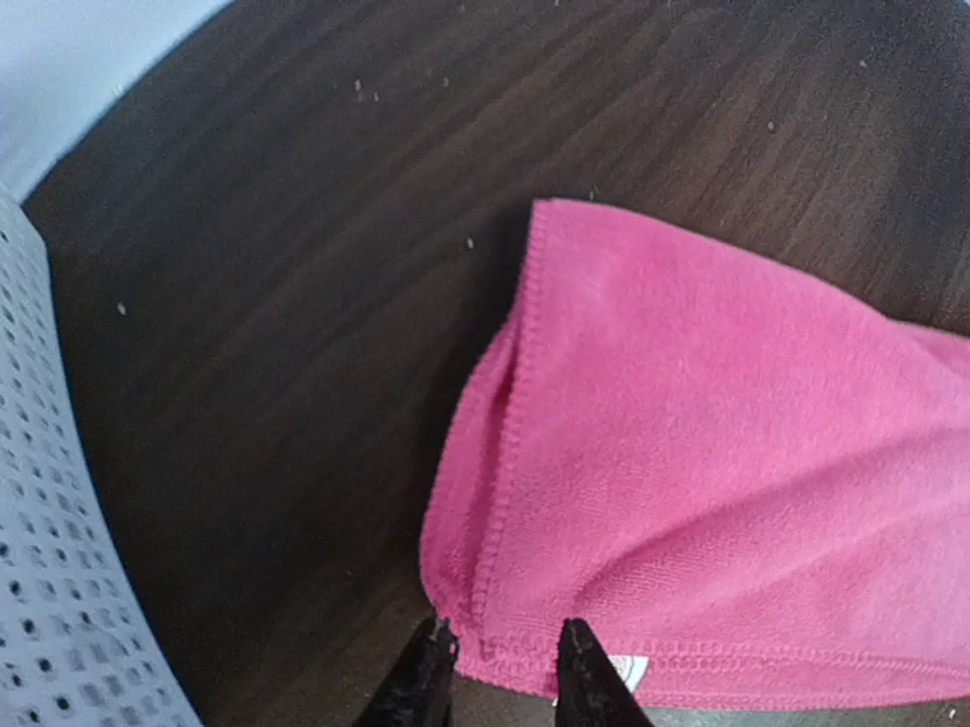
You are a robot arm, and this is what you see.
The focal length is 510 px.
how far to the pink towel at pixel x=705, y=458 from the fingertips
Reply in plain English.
The pink towel at pixel x=705, y=458 is located 84mm from the end effector's fingertips.

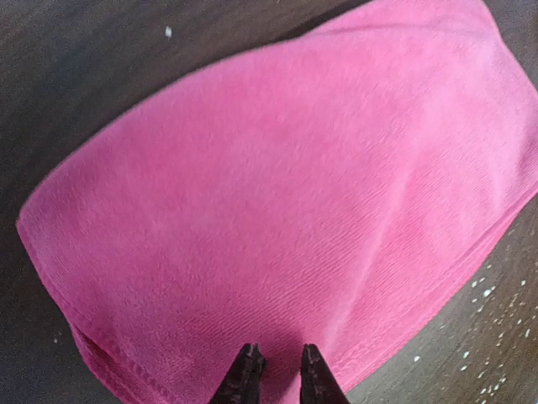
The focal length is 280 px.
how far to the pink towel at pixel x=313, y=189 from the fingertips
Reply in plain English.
The pink towel at pixel x=313, y=189 is located 64mm from the end effector's fingertips.

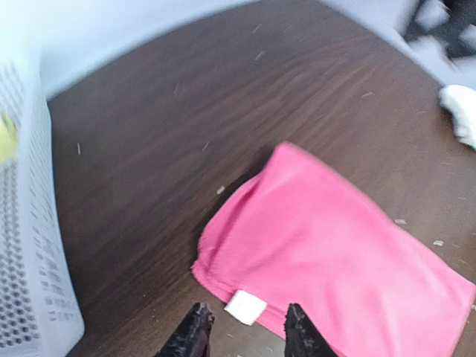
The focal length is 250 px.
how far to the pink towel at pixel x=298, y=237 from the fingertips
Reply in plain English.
The pink towel at pixel x=298, y=237 is located 130mm from the end effector's fingertips.

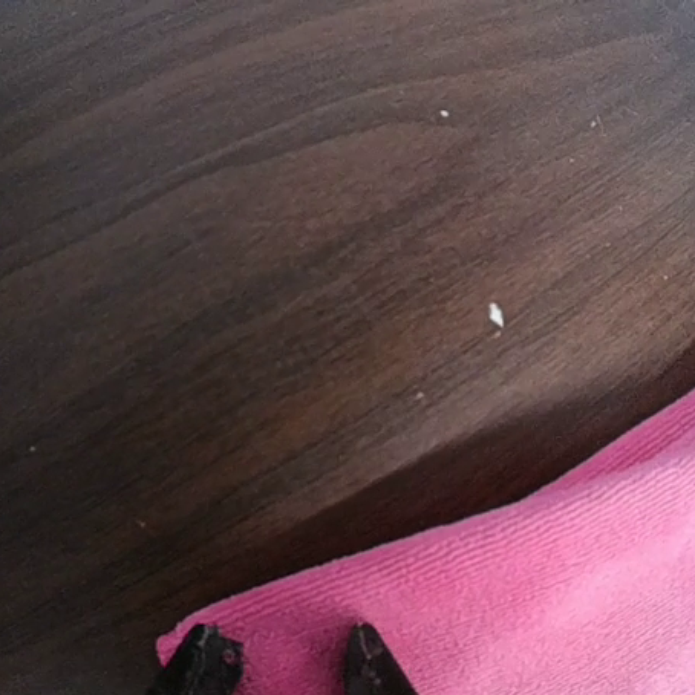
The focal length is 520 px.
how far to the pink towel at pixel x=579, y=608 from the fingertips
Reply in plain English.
The pink towel at pixel x=579, y=608 is located 67mm from the end effector's fingertips.

